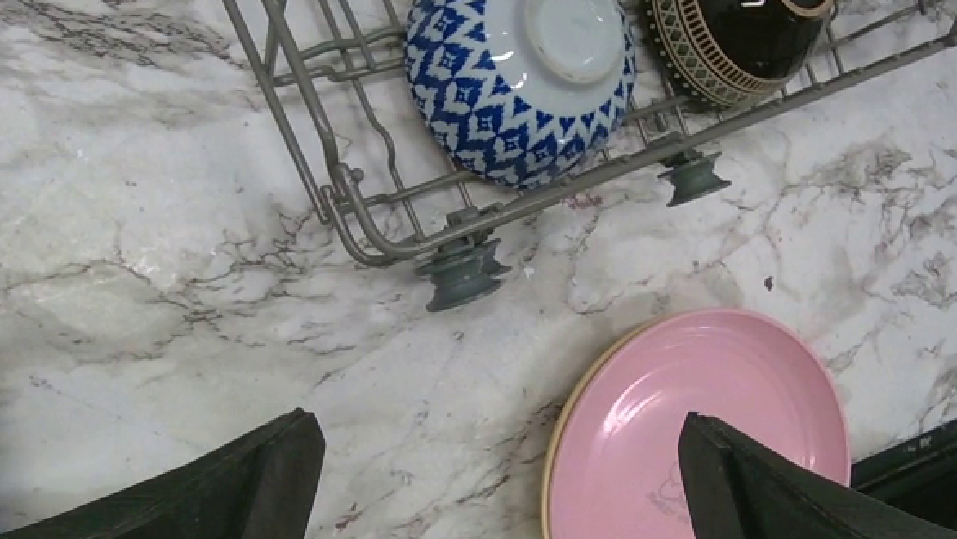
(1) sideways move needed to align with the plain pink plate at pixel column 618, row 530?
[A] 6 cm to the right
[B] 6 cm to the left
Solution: A
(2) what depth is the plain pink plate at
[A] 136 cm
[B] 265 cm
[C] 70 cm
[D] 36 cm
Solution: D
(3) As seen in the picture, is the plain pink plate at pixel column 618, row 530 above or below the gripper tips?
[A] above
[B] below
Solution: B
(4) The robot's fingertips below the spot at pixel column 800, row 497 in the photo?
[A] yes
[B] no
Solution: B
